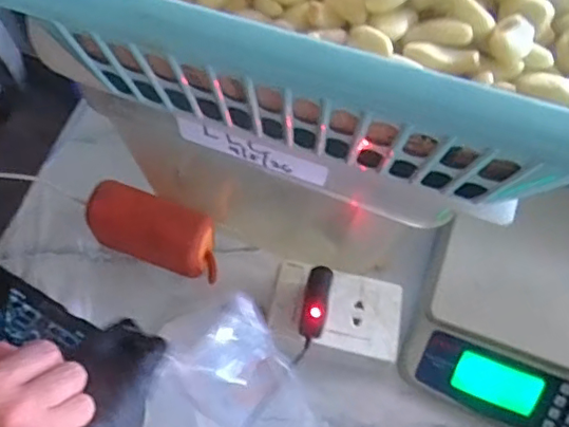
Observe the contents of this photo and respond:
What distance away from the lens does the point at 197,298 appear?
23.54 inches

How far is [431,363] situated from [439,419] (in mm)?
56

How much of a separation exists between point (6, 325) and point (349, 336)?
33.2cm

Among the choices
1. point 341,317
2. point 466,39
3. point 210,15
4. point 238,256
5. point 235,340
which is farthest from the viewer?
point 238,256

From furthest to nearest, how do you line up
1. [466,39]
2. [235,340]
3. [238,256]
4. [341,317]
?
[238,256] → [341,317] → [235,340] → [466,39]

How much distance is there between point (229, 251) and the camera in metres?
0.633

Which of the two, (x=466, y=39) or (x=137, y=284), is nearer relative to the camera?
(x=466, y=39)

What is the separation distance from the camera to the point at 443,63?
0.882ft

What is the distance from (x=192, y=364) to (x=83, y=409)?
113 millimetres

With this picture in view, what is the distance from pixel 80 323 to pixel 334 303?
9.74 inches

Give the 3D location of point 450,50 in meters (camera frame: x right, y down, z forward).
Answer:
(0.074, -0.073, 0.270)

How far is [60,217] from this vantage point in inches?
24.59

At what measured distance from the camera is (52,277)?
1.977ft

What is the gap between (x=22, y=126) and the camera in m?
1.344

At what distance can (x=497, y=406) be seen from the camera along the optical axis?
0.567m

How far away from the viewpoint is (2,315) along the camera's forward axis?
0.572 metres

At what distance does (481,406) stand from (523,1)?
40.9cm

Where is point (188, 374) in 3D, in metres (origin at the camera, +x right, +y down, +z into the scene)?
(-0.076, 0.126, 0.466)

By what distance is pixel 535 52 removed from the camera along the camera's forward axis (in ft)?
0.893

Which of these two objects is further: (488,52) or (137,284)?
(137,284)

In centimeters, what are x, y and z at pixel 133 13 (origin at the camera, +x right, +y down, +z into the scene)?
(-4.7, -6.3, 18.5)

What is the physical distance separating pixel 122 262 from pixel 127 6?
458 mm
